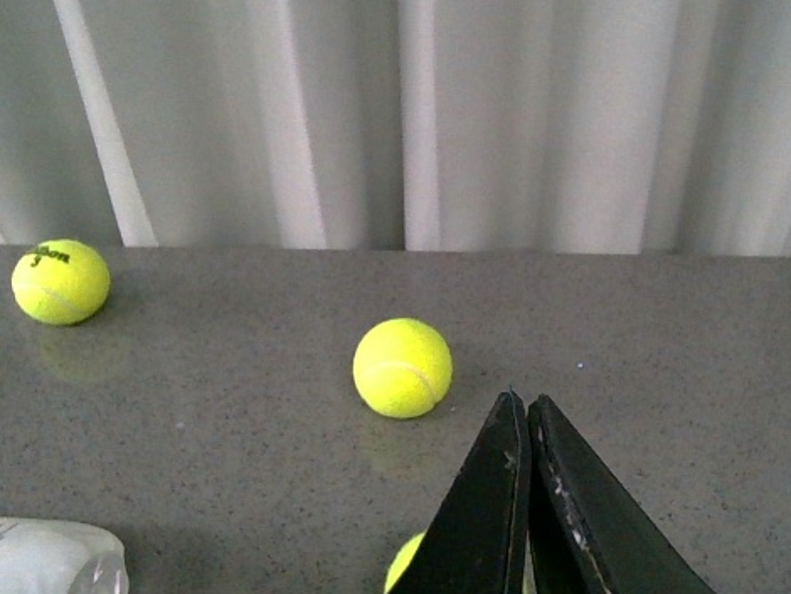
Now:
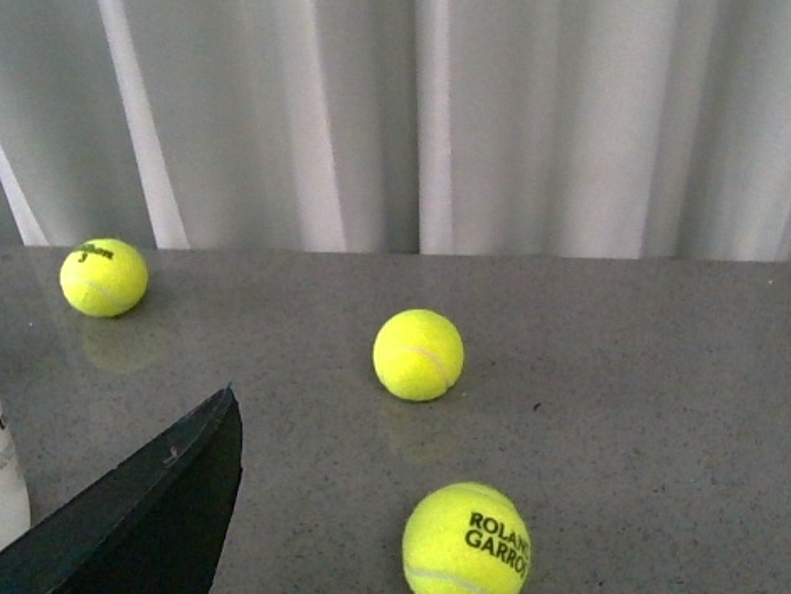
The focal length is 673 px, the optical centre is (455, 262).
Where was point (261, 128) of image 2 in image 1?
[233, 117]
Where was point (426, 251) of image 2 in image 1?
[412, 247]
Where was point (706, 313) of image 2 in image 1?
[710, 315]
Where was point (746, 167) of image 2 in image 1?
[752, 157]
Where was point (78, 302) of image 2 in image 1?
[32, 309]
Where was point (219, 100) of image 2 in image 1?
[186, 87]
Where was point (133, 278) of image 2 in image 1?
[93, 282]
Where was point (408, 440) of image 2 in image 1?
[391, 462]
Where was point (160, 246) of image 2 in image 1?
[127, 243]
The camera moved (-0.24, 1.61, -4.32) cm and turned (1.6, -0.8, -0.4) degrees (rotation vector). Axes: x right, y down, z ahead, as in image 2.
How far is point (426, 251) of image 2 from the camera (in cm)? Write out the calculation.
In image 1: (412, 247)
Lens distortion: small
Corrected for the turn = (412, 247) rotated by (-1.6, 0.8, 0.4) degrees = (421, 266)
Parallax in y = 266 - 251 = 15 px
Pixels from centre = 266 - 262 = 4 px
Depth = (focal length * move down - pixels from centre * move ahead) / parallax = (673 * 1.61 - 4 * (-4.32)) / 15 = (1083.53 - (-17.28)) / 15 = 1100.81 / 15 = 73.4 cm
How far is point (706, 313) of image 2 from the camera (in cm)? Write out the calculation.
In image 1: (710, 315)
Lens distortion: small
Corrected for the turn = (710, 315) rotated by (-1.6, 0.8, 0.4) degrees = (721, 336)
Parallax in y = 336 - 313 = 23 px
Pixels from centre = 336 - 262 = 74 px
Depth = (focal length * move down - pixels from centre * move ahead) / parallax = (673 * 1.61 - 74 * (-4.32)) / 23 = (1083.53 - (-319.68)) / 23 = 1403.21 / 23 = 61.0 cm
